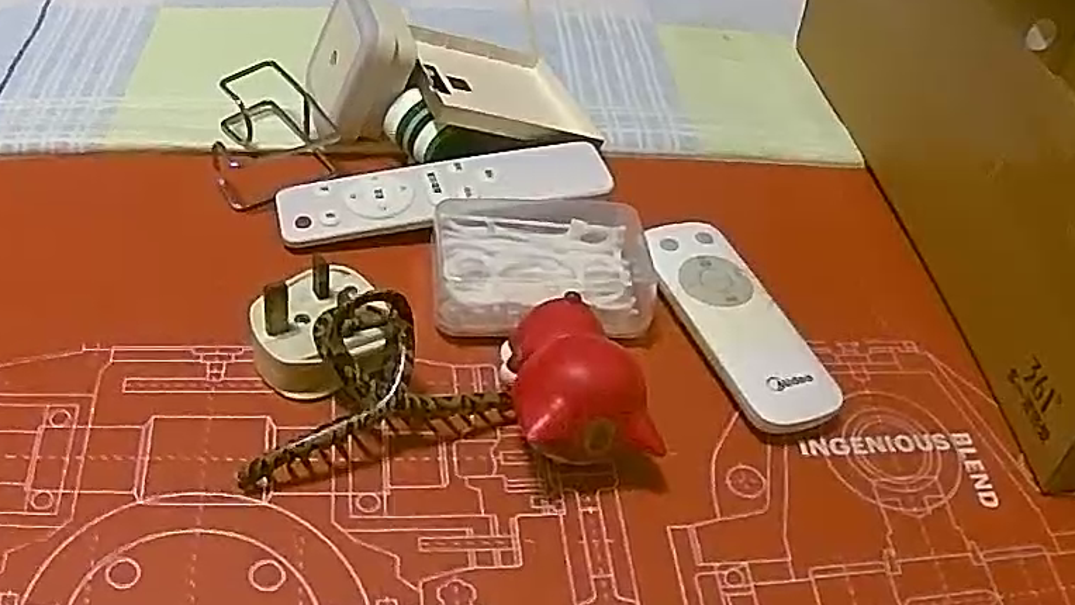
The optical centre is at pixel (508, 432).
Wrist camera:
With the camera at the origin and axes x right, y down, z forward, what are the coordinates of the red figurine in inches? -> 1.3, 0.1, 13.6
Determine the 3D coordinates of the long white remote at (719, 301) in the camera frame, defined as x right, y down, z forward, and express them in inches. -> 3.8, -1.3, 16.4
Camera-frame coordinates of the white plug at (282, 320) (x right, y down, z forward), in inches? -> -2.7, -0.9, 14.7
